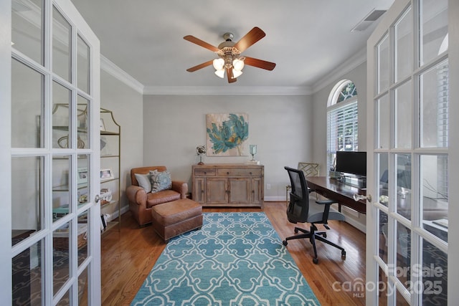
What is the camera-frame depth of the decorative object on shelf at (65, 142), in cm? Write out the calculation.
Opposite edges: (57, 143), (85, 143)
Actual size across the line of sight ≈ 14.7 cm
Size in pixels = 85 − 57 = 28 px
Focal length ≈ 160 px
Distance = focal length × actual size ÷ size in pixels = 160 × 14.7 ÷ 28 = 84.0 cm
